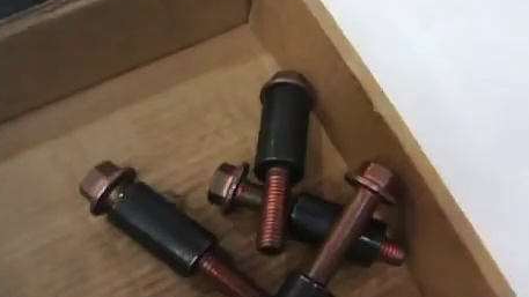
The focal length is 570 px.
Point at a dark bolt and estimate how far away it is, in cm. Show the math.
Pixel: (140, 210)
Endpoints: (161, 260), (190, 219)
Apparent size = √((190 − 161)² + (260 − 219)²) = 50 px
True size ≈ 1.7 cm
Distance = focal length × true size ÷ apparent size = 570 × 1.7 ÷ 50 = 19.4 cm
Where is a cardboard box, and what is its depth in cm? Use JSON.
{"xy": [140, 71], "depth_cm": 21.9}
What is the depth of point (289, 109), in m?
0.204
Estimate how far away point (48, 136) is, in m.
0.207
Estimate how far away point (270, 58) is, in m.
0.227
